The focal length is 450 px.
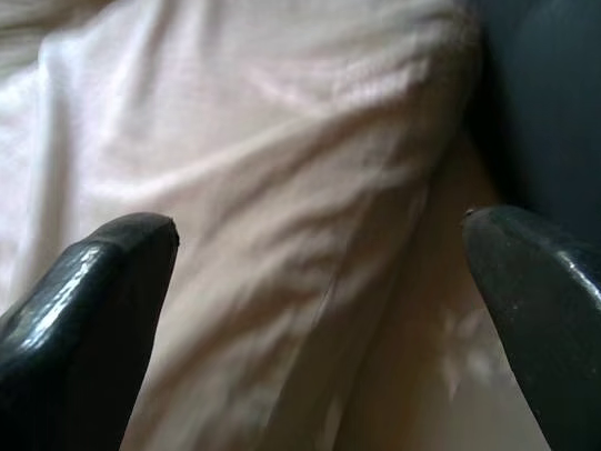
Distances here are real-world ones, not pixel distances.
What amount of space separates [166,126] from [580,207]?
336mm

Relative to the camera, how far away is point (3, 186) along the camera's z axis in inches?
12.04

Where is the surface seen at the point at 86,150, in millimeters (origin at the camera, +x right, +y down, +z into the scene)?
(-156, -55, 323)

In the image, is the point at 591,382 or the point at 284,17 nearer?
the point at 591,382

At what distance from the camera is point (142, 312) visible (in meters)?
0.081

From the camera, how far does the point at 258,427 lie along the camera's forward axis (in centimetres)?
22.7

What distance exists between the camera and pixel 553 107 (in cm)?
37.4

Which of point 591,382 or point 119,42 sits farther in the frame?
point 119,42

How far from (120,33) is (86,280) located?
0.415 metres

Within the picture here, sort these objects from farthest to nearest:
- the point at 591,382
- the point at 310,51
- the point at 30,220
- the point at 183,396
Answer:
the point at 310,51, the point at 30,220, the point at 183,396, the point at 591,382

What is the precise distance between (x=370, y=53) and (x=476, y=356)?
26.6 centimetres

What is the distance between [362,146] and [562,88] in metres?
0.187

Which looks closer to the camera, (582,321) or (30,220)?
(582,321)

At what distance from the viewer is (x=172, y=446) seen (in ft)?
0.678

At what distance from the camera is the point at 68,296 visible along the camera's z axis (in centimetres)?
6.3

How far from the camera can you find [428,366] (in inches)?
13.75

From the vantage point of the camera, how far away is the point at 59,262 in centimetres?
6.9

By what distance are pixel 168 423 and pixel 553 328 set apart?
0.188 m

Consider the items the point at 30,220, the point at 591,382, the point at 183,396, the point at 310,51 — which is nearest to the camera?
the point at 591,382

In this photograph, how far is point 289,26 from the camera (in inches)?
16.12

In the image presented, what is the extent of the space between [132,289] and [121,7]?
0.464m

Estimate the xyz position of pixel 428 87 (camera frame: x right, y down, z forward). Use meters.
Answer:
(0.109, -0.118, 0.375)

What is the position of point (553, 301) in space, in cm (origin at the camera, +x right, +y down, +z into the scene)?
(4.1, 1.2, 7.1)
